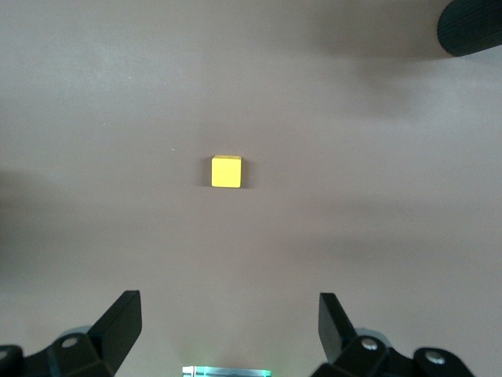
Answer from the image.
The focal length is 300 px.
**Find: distance between gripper tips and the block near (225, 166). Answer in mm. A rough figure will do.**
~371 mm

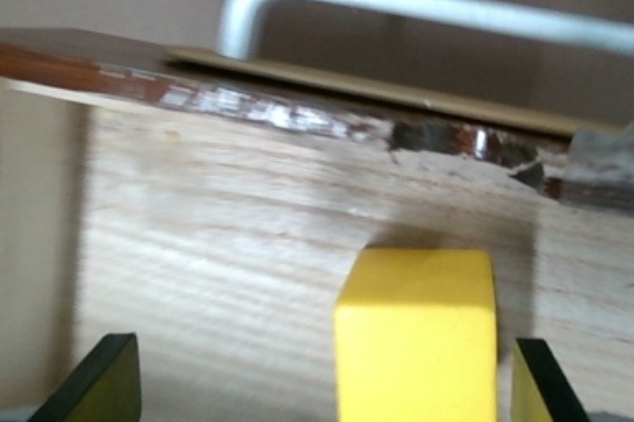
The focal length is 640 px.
**Find: distance between gripper tips and the yellow cube near (414, 312). Answer in mm. A rough figure will do.**
~37 mm

